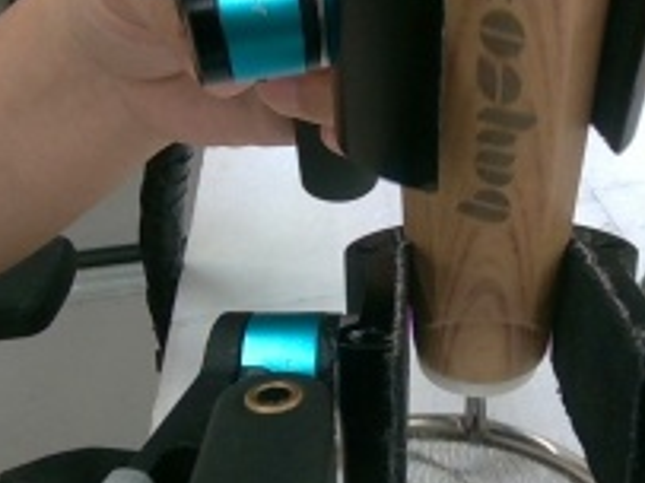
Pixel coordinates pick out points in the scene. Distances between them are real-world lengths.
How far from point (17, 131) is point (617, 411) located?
25.1 centimetres

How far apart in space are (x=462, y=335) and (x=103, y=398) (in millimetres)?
1337

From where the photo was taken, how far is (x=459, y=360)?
0.106m

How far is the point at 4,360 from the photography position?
58.29 inches

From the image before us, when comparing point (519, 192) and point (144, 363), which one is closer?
point (519, 192)

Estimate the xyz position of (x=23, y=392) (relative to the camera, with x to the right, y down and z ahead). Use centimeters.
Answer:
(-56.2, 29.0, 138.5)

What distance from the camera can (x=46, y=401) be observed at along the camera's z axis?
1.358 meters

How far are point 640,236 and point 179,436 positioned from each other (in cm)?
35.0

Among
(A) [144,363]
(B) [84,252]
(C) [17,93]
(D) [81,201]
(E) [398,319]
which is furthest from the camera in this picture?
(B) [84,252]

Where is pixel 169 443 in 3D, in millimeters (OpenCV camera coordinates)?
(-16, 22, 77)

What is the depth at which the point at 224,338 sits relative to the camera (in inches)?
3.49

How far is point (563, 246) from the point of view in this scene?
96 millimetres

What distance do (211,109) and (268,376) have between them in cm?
17.1

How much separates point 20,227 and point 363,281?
0.250m

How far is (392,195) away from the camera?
44.2cm

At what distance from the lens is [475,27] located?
0.077m

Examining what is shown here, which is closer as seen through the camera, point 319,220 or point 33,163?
point 33,163

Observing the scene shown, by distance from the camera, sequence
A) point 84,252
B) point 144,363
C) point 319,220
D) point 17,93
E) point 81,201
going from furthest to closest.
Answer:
1. point 84,252
2. point 144,363
3. point 319,220
4. point 81,201
5. point 17,93

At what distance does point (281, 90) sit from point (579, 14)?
0.370ft

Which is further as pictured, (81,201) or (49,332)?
(49,332)

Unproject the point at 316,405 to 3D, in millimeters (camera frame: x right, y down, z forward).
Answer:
(0, 16, 69)

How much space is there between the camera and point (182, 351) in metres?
0.350

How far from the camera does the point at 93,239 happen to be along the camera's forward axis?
180.6 centimetres
